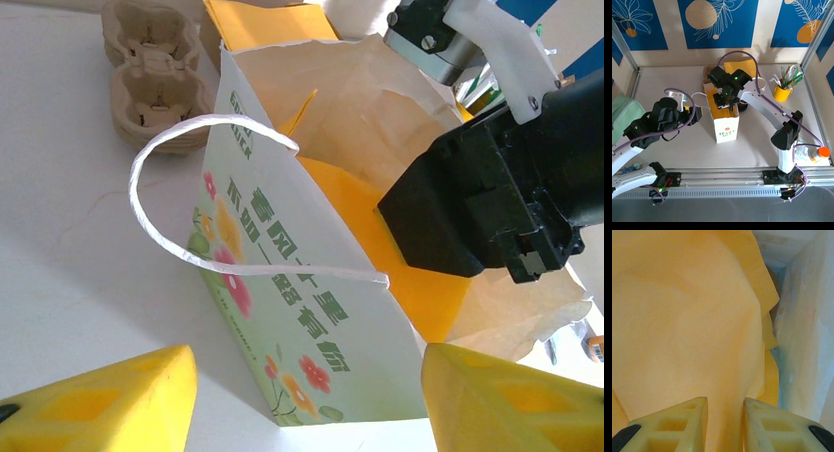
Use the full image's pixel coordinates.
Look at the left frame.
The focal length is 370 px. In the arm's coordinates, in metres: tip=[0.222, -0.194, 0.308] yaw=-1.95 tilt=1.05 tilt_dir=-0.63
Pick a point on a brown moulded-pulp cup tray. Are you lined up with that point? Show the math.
Brown moulded-pulp cup tray: pixel (155, 80)
Spot straight below the gripper: (179, 425)
Gap right in the picture ≈ -0.089 m
Gap up in the picture ≈ 0.341 m
Picture right, in the arm's axes = (cos(yaw), sin(yaw)) = (cos(-1.95), sin(-1.95)) = (-0.370, -0.929)
Picture up, in the arm's axes = (-sin(yaw), cos(yaw)) = (0.929, -0.370)
Move = gap right * picture right + gap up * picture up = -0.089 * (-0.370, -0.929) + 0.341 * (0.929, -0.370) = (0.350, -0.043) m
Target = tip + move = (0.222, -0.194) + (0.350, -0.043) = (0.572, -0.237) m
Distance to move = sqrt(0.350^2 + (-0.043)^2) = 0.353 m
Lined up (within 0.02 m)? 0.353 >= 0.02, so no
